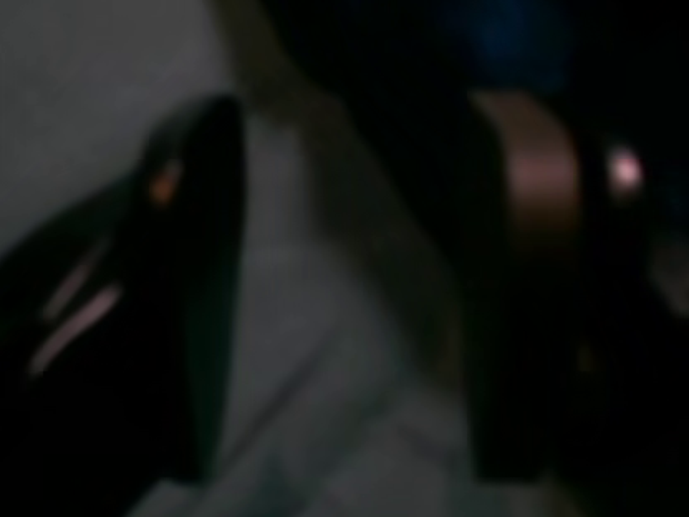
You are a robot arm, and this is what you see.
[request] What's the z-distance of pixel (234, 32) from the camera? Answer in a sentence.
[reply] Pixel (234, 32) sits about 16.9cm away.
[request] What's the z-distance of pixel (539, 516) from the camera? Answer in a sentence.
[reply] Pixel (539, 516) sits about 16.2cm away.
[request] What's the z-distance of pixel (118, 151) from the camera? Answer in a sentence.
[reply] Pixel (118, 151) sits about 16.2cm away.
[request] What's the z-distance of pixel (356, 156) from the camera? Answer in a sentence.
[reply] Pixel (356, 156) sits about 16.9cm away.
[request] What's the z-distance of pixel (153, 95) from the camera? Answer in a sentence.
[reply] Pixel (153, 95) sits about 16.5cm away.
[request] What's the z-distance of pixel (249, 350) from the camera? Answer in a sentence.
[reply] Pixel (249, 350) sits about 16.0cm away.
